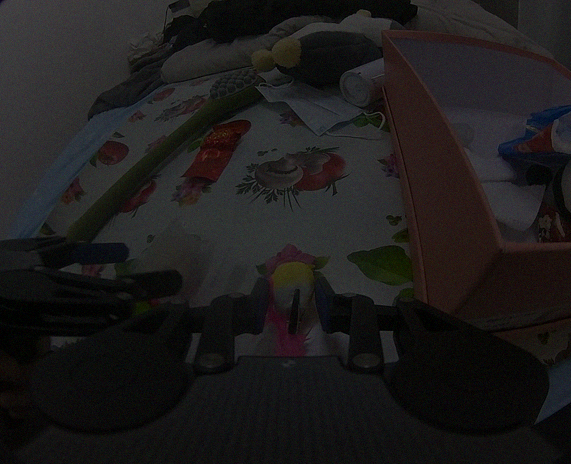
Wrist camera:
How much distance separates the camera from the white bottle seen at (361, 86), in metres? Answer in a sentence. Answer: The depth is 0.333m.
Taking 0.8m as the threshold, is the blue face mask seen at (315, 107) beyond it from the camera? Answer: no
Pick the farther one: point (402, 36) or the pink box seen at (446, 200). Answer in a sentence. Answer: Point (402, 36) is more distant.
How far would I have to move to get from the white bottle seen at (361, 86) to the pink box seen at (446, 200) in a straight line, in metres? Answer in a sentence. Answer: They're about 0.288m apart.
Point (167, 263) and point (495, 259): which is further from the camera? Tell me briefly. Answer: Point (167, 263), by depth.
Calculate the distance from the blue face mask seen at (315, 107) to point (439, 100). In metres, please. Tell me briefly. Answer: Roughly 0.191m.
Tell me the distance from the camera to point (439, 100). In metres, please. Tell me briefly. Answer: 0.319m from the camera.
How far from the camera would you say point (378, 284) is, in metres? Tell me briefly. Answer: Roughly 0.186m.
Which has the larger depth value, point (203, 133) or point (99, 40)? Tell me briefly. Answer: Looks like point (99, 40).
